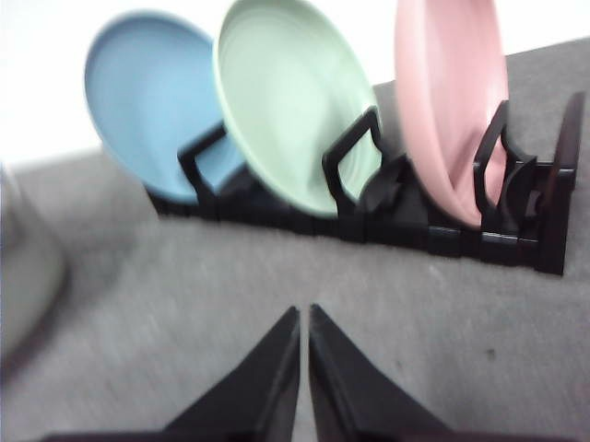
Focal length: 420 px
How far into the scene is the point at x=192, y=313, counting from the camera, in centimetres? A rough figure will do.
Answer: Roughly 31 cm.
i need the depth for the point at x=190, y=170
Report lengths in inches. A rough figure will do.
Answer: Somewhere near 17 in.
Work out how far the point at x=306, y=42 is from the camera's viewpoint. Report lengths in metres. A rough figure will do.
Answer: It's roughly 0.40 m from the lens.
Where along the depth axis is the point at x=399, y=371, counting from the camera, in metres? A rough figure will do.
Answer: 0.24 m or so.
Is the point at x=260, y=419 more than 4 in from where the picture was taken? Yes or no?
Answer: No.
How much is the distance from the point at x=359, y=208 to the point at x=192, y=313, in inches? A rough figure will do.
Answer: I'd say 6 in.
